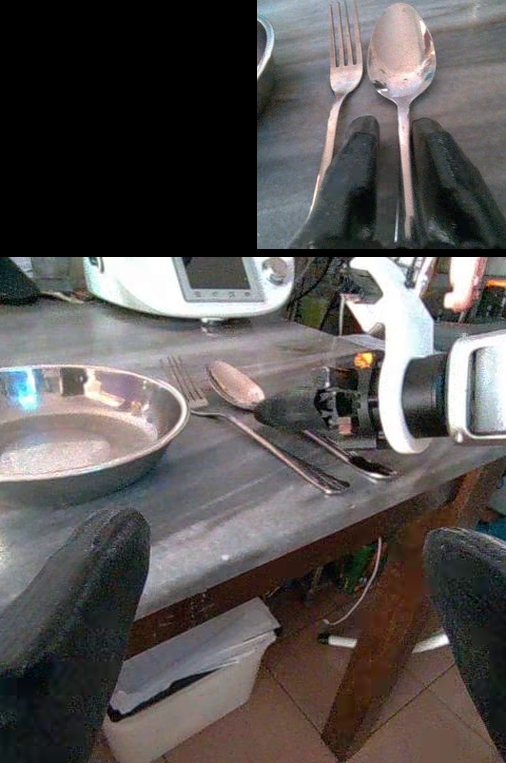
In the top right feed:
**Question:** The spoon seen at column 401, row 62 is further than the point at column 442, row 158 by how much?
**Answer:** 5.8 cm

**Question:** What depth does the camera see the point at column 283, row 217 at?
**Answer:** 9.1 cm

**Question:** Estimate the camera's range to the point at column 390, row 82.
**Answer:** 12.4 cm

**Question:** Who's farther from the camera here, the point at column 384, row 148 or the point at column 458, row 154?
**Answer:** the point at column 384, row 148

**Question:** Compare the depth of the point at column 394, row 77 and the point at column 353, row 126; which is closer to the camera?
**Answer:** the point at column 353, row 126

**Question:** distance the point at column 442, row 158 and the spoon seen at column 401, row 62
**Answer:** 7.6 cm

